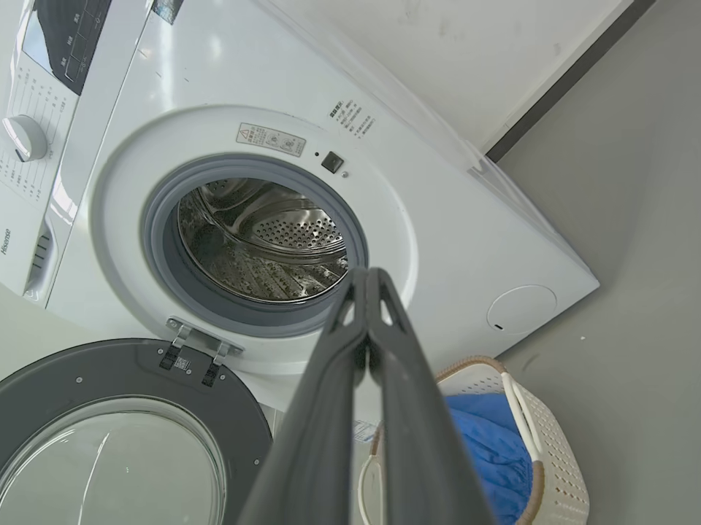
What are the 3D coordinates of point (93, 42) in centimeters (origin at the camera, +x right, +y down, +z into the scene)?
(-27.2, -23.3, 37.8)

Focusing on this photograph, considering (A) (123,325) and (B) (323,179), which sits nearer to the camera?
(B) (323,179)

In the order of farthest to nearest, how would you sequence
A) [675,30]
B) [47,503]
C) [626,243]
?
1. [675,30]
2. [626,243]
3. [47,503]

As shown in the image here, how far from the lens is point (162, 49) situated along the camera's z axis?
0.38 meters

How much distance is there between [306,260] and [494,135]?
0.64 m

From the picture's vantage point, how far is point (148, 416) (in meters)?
0.55

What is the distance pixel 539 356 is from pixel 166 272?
64.8cm

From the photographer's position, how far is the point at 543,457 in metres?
0.40

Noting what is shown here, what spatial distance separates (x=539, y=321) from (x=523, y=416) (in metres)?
0.24

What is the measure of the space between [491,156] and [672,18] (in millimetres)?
485

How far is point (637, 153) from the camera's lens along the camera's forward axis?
2.172 feet

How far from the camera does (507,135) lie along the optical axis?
1.00 metres

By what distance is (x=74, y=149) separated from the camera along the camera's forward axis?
0.45 meters

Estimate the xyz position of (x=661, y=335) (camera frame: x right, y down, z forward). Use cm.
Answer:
(43.4, 10.2, 48.3)

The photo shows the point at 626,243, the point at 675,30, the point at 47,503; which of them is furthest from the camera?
the point at 675,30

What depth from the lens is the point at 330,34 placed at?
53.6cm

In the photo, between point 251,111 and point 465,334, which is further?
point 465,334

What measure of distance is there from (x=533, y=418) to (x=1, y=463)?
674mm

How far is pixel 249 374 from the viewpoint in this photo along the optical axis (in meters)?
0.71

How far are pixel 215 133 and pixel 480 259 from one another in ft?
1.31

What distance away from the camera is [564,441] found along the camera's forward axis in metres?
0.48

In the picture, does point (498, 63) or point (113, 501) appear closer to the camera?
point (113, 501)

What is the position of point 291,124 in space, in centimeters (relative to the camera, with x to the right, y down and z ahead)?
(-7.1, -16.7, 43.5)
